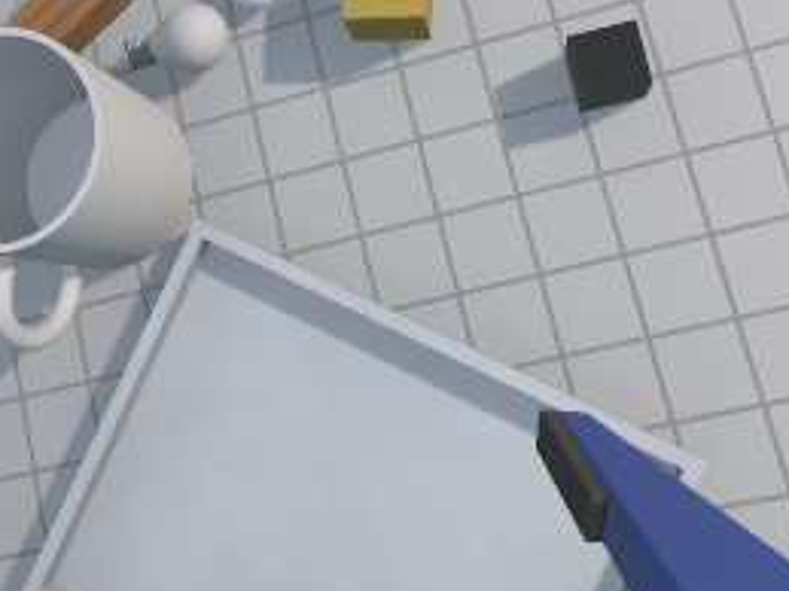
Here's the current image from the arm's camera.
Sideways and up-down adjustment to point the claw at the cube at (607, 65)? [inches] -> Adjust 5.6 inches to the right and 0.4 inches up.
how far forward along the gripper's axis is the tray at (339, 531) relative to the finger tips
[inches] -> Roughly 9.2 inches ahead of the tips.
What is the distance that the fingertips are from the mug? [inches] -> About 13.8 inches.
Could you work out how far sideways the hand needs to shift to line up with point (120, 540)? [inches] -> Around 2.2 inches to the left.
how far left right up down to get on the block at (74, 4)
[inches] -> You'd go 3.1 inches to the left and 1.0 inches up.
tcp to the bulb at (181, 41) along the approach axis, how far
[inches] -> 12.1 inches along the approach axis.
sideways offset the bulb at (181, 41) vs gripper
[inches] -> It comes to 1.1 inches to the left.
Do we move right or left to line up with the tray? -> From what I can see, right.
